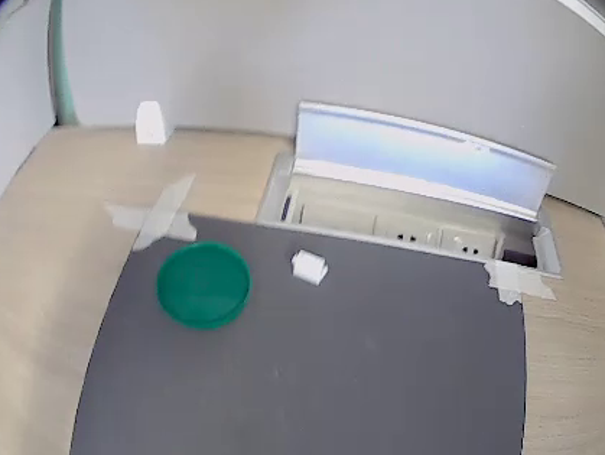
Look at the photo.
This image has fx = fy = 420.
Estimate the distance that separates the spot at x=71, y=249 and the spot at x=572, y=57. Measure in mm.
about 586 mm
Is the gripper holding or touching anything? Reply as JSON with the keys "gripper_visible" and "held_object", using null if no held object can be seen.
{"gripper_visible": false, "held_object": null}
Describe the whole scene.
A dark grey mat is taped to a light wooden desk, with a round green dish and a small white object on it. Behind the mat is a power socket box set into the desk with its lid raised. Another white object stands near the grey panel at the back.
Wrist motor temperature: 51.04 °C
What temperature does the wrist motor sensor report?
The wrist motor sensor reports 51.04 °C.
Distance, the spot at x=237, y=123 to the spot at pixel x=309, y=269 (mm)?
about 205 mm
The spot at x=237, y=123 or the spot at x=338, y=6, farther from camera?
the spot at x=237, y=123
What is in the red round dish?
The round dish is green, not red, and it looks empty.
